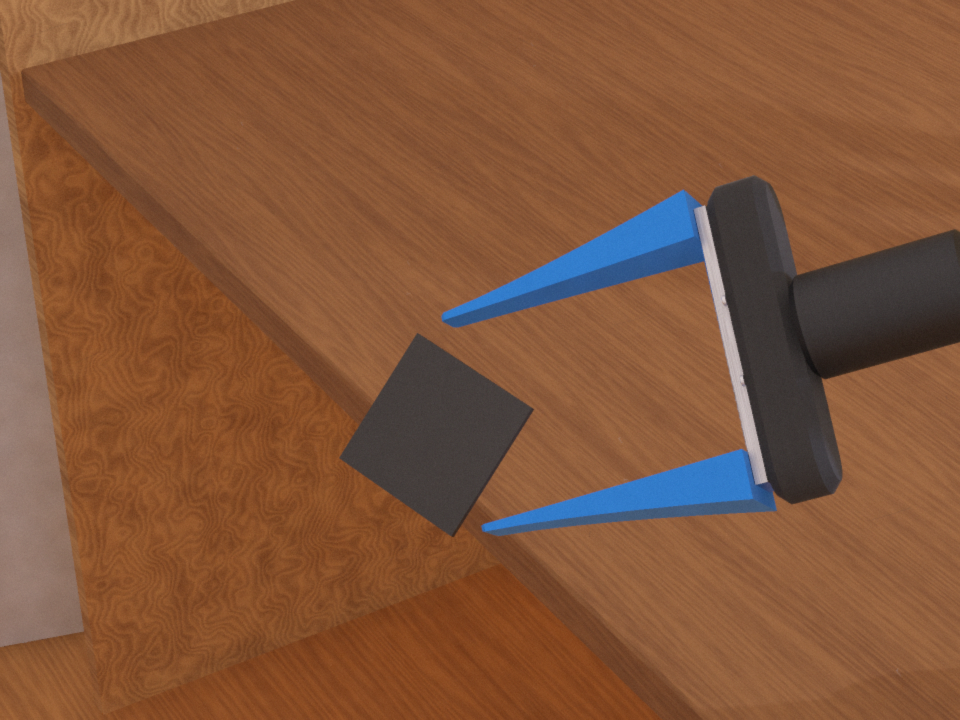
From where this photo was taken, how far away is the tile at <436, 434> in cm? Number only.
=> 100
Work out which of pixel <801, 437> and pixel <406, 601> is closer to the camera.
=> pixel <801, 437>
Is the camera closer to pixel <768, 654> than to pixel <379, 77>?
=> Yep.
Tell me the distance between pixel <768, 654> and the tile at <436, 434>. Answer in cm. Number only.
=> 29
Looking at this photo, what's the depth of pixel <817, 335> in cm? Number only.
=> 93
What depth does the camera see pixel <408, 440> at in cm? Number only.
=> 100
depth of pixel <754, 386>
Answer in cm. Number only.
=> 94
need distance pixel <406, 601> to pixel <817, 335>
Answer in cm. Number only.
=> 143
